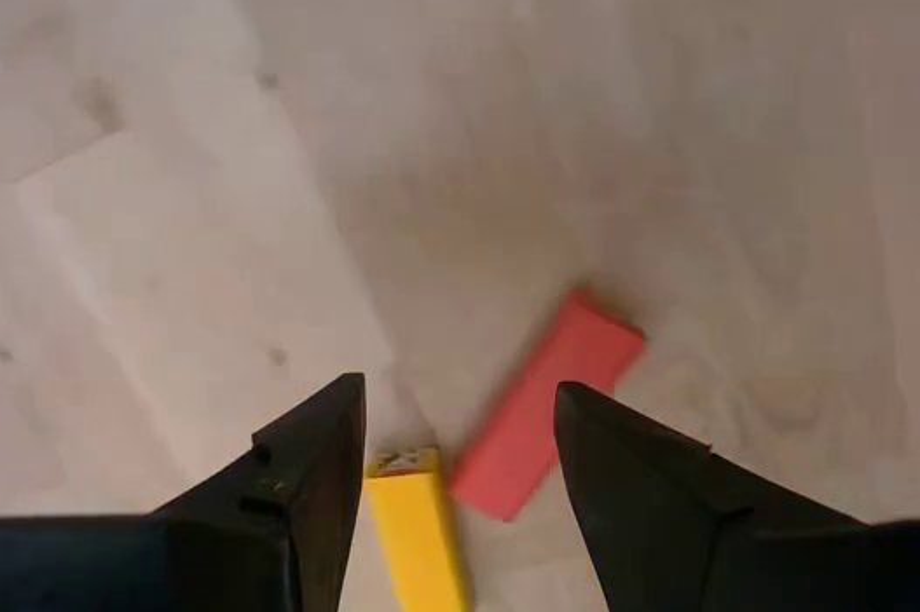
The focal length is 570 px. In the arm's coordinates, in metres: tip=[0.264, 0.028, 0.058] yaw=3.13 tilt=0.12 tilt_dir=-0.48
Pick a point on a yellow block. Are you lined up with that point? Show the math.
Yellow block: at (418, 534)
Spot straight below the gripper: (481, 306)
Error right in the image ≈ -0.018 m
Error up in the image ≈ -0.077 m
Image right, in the arm's axes = (cos(yaw), sin(yaw)) = (cos(3.13), sin(3.13)) = (-1.000, 0.012)
Image up, in the arm's axes = (-sin(yaw), cos(yaw)) = (-0.012, -1.000)
Move = error right × image right + error up × image up = -0.018 × (-1.000, 0.012) + (-0.077) × (-0.012, -1.000) = (0.019, 0.077) m
New position = tip + move = (0.264, 0.028) + (0.019, 0.077) = (0.283, 0.105) m
Distance to move = √(0.019² + 0.077²) = 0.079 m
Lined up (within 0.02 m)? 0.079 ≥ 0.02, so no
